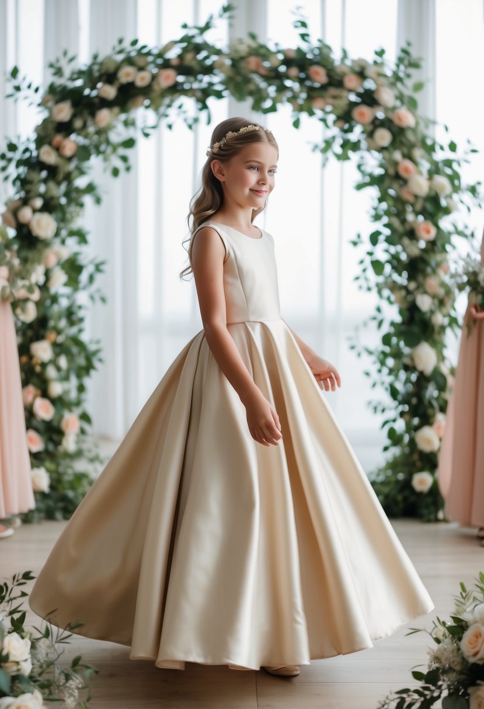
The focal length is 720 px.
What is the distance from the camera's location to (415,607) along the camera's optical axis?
2.00 m

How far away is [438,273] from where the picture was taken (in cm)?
354

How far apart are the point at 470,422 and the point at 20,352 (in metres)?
2.24

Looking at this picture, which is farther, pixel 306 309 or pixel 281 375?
pixel 306 309

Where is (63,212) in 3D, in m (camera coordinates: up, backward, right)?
(0.72, -3.63, -0.90)

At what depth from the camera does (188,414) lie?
2002 mm

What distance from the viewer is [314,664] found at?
2121 millimetres

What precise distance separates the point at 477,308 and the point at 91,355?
1.96 meters

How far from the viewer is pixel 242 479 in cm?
187

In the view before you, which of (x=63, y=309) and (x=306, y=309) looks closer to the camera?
(x=63, y=309)

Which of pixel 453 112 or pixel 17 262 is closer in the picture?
pixel 17 262

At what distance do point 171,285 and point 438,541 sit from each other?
8.97 ft

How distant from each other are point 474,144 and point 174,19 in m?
2.16

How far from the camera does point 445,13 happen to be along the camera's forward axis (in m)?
4.75

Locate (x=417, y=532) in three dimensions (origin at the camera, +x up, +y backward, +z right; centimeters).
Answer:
(-84, -341, 83)

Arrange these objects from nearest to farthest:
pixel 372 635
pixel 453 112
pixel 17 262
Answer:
pixel 372 635 < pixel 17 262 < pixel 453 112

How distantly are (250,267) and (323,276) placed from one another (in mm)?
2974

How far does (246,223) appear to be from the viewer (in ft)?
7.12

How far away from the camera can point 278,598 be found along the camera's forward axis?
1850 mm

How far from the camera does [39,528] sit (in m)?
3.44

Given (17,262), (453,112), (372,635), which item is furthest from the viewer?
(453,112)

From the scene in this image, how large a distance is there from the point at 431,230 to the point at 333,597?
2.13 metres

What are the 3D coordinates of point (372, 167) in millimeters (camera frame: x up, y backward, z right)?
(953, -3662, 664)
